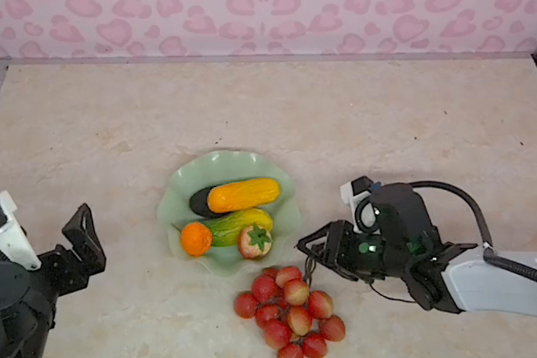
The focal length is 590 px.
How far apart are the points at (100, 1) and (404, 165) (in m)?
0.660
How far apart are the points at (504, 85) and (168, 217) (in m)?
0.734
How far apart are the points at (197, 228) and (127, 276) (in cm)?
14.1
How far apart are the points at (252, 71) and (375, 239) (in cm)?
50.3
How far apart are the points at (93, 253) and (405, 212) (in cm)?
37.9
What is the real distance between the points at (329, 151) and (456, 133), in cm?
25.1
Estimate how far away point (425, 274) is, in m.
0.704
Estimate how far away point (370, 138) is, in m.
1.107
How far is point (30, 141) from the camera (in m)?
1.113
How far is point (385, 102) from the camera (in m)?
1.159
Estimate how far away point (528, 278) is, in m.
0.495
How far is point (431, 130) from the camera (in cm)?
111.4
